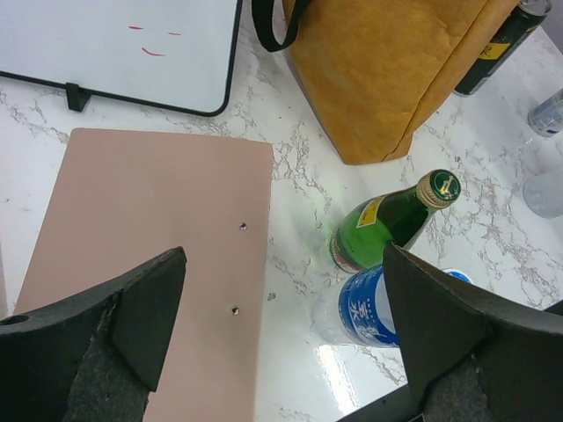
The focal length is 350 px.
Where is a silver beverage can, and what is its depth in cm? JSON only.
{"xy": [546, 118], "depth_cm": 53.0}
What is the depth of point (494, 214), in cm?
47.8
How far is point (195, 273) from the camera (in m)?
0.350
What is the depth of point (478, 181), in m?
0.493
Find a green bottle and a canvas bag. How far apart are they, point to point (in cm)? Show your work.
Green bottle: at (393, 217), depth ≈ 28.8 cm
Canvas bag: at (380, 63), depth ≈ 33.5 cm
Difference across the image ≈ 15.0 cm
Depth difference = 33.5 - 28.8 = 4.7 cm
Straight-line distance = √(difference across the image² + depth difference²) = √(15.0² + 4.7²) = 15.7 cm
